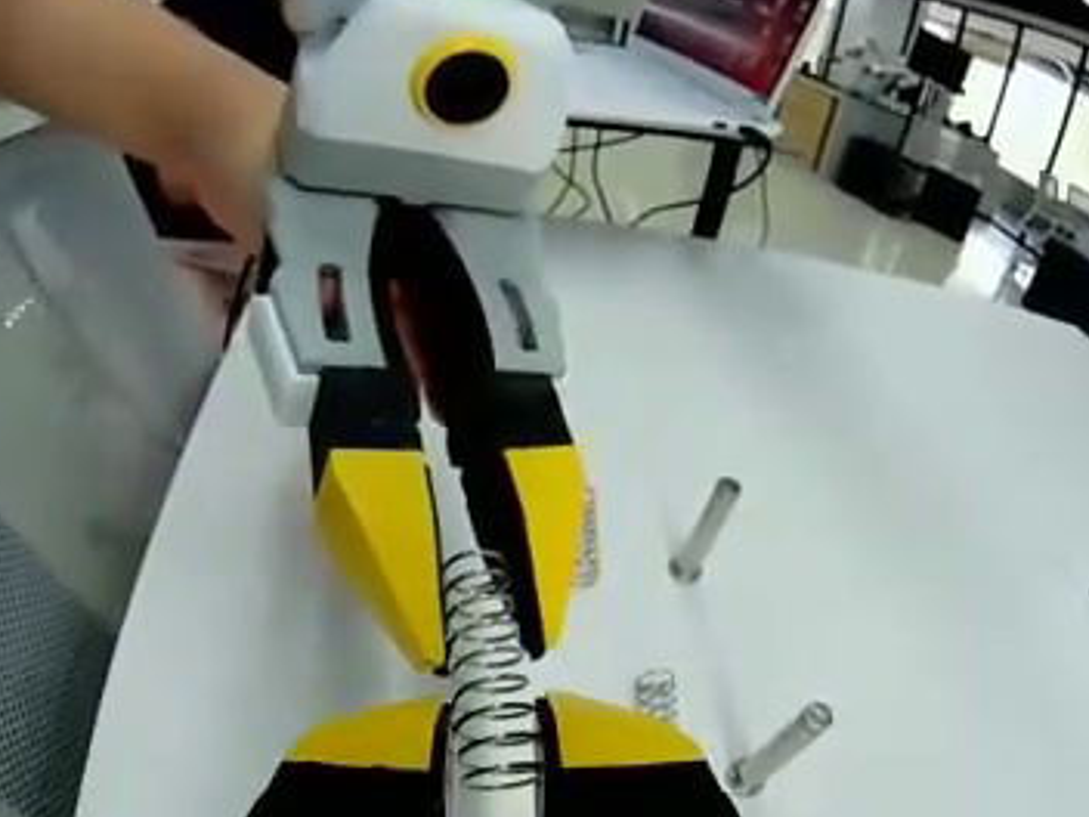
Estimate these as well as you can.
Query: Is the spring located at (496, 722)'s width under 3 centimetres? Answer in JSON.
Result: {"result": true}
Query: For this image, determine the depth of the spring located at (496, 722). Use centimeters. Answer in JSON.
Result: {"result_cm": 11.5}
